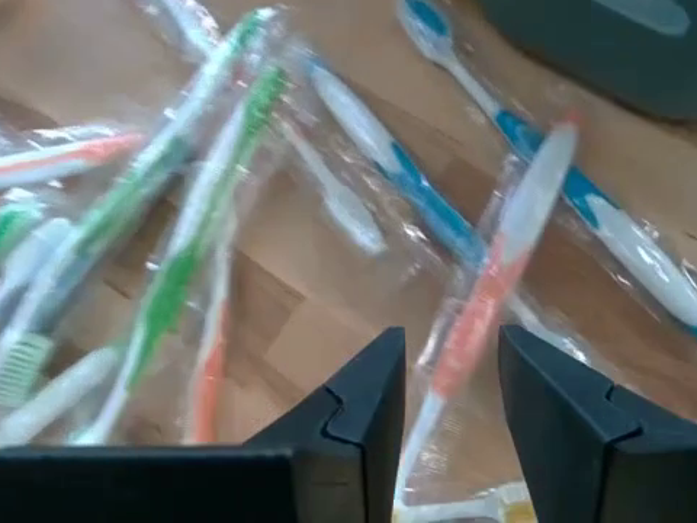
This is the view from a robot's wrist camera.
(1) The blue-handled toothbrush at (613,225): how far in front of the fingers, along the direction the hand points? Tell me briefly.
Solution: Roughly 6.9 centimetres.
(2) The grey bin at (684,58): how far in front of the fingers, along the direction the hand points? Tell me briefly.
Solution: Roughly 6.1 centimetres.
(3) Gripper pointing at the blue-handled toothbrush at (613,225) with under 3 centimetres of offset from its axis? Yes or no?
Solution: no
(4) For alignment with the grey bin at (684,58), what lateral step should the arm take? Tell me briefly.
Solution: Maybe 7.2 centimetres right.
